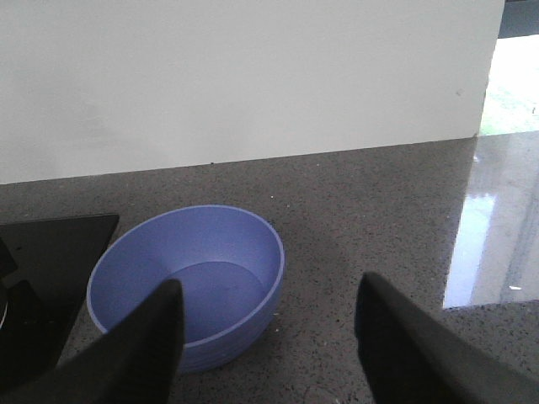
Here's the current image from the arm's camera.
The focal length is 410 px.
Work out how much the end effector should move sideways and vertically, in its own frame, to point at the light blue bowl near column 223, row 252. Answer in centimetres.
left by 4 centimetres and down by 12 centimetres
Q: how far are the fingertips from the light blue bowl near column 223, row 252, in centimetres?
about 29 centimetres
